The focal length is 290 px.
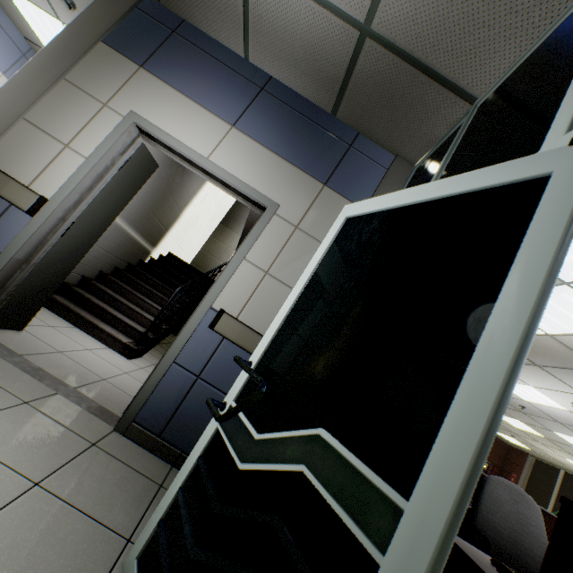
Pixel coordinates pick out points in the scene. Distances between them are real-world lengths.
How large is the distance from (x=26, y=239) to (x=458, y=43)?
3.34 m

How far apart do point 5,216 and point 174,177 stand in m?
3.20

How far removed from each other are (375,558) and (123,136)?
10.2ft

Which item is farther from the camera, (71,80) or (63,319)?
(63,319)

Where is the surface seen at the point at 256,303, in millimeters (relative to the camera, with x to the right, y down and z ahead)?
(-251, 146, 2398)

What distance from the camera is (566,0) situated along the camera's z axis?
4.69 feet

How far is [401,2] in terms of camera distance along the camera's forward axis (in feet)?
5.84

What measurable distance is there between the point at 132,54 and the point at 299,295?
9.53ft

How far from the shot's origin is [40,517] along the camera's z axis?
47.2 inches

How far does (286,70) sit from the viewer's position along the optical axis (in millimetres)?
2648

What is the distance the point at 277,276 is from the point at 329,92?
1.74 metres

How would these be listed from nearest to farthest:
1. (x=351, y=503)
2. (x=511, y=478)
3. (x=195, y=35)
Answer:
1. (x=351, y=503)
2. (x=195, y=35)
3. (x=511, y=478)

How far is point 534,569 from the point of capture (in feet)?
6.36

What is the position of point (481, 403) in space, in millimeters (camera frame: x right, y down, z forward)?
(404, 242, 594)

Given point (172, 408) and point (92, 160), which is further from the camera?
point (92, 160)

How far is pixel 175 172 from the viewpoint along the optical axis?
5.07 meters

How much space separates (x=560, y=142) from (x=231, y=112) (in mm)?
2559

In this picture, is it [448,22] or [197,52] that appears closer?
[448,22]

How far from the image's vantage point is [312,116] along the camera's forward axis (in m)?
2.77

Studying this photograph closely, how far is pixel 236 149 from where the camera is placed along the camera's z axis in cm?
262

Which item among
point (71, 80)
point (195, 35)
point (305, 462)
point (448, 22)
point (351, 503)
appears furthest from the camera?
point (195, 35)

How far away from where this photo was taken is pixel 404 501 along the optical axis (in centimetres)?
60

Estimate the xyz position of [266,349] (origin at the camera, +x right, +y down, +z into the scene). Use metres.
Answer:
(-0.10, 0.30, 1.38)
